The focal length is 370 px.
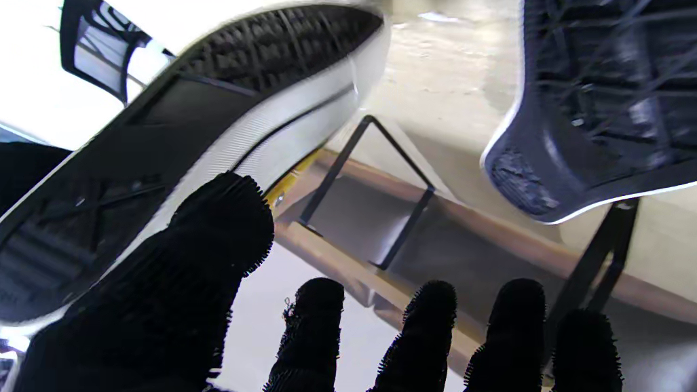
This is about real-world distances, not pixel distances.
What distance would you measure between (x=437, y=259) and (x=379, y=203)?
15.6cm

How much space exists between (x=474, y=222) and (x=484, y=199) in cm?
8.5

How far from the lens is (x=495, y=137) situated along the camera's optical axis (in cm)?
19.5

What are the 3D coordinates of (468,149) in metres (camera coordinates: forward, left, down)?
(0.369, -0.121, -0.046)

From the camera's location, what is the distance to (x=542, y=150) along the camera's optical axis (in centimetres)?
16.3

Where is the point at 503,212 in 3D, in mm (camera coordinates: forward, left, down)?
(481, -207, 22)

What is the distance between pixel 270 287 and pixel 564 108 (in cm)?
62.3

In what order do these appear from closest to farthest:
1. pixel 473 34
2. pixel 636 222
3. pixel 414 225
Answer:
pixel 473 34 < pixel 636 222 < pixel 414 225

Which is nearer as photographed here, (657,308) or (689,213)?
(689,213)

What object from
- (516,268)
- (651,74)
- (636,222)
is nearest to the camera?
(651,74)

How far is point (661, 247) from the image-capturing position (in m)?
0.295

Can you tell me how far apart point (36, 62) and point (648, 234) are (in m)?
3.712

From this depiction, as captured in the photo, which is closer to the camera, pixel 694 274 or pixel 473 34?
pixel 473 34

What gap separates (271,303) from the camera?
665mm

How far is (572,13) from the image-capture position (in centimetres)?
10.4

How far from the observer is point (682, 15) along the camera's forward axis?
8.0 centimetres

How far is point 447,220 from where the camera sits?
580mm

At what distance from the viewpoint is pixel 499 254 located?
51.6 cm

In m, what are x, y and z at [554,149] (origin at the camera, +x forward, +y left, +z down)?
(0.155, -0.089, -0.020)

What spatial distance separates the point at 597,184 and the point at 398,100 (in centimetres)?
24.5

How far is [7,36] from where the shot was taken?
8.696 ft

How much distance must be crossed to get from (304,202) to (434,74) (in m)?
0.484

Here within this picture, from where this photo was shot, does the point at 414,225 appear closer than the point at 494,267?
No
